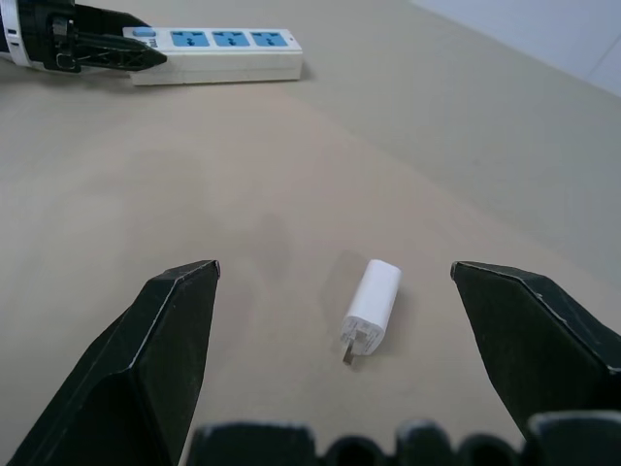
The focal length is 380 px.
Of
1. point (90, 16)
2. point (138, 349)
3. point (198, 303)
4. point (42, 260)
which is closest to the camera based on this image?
point (138, 349)

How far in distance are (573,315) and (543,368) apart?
1.1 centimetres

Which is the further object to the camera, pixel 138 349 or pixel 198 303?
pixel 198 303

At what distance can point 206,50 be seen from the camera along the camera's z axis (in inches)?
14.71

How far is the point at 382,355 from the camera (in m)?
0.23

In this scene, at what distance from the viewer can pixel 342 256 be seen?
0.908 ft

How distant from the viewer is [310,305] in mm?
247

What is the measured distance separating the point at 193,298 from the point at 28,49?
36.9 cm

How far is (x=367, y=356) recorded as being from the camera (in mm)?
226

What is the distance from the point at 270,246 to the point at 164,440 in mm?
212

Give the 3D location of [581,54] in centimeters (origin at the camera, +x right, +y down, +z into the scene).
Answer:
(41.2, -26.7, 56.9)

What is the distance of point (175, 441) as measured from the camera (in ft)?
0.22

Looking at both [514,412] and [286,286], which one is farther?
[286,286]

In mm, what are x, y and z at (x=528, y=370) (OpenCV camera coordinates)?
(42, 26, 71)

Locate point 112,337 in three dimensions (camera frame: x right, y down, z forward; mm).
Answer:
(-32, 17, 62)

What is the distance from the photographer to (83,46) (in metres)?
0.33

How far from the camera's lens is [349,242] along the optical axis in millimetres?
288

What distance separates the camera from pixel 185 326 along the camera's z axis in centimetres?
7.6

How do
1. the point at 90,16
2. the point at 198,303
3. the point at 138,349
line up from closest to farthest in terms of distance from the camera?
the point at 138,349, the point at 198,303, the point at 90,16

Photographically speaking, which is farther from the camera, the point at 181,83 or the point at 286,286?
the point at 181,83

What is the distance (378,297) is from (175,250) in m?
0.14

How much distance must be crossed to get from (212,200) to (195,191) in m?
0.02
